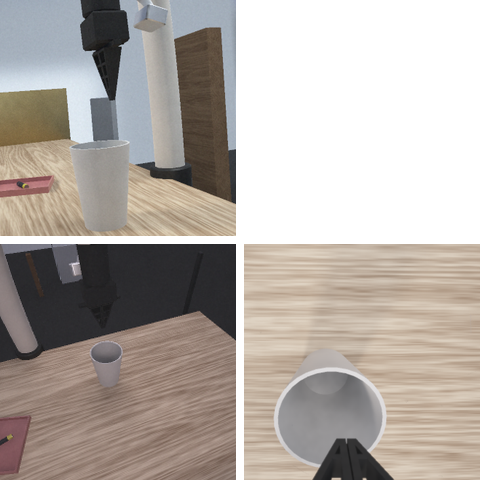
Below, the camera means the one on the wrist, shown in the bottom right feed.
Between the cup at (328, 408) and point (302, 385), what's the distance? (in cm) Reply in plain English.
Around 3.9 cm.
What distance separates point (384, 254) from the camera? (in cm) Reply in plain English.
It's roughly 26.3 cm from the lens.
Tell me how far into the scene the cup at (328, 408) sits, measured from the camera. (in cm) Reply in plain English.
That's 26.4 cm.
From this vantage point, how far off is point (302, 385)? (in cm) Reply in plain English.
Roughly 26.9 cm.
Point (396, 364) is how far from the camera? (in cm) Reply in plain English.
30.0 cm from the camera.
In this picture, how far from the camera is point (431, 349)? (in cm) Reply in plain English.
30.3 cm or so.
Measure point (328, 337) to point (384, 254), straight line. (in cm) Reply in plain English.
Somewhere around 10.6 cm.
